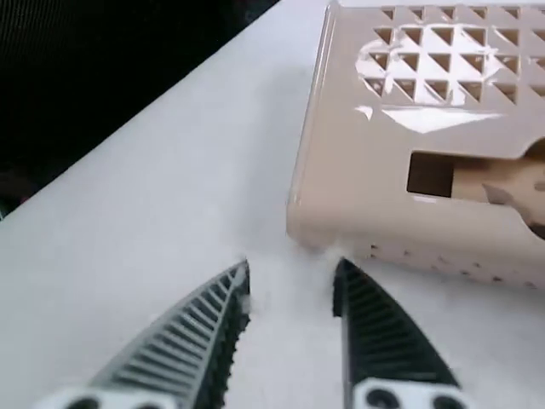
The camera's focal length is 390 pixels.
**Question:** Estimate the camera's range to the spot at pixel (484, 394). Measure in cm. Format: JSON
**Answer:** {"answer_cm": 19.8}

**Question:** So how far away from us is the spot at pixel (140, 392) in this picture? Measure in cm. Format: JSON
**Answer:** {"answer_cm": 8.1}

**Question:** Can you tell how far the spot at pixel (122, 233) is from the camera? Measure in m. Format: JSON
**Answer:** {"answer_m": 0.260}

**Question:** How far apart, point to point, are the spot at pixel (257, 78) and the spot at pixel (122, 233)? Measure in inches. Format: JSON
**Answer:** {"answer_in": 5.3}

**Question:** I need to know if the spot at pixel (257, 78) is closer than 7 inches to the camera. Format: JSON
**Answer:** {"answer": false}

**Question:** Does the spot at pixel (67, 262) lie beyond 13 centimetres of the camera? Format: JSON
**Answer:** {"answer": true}

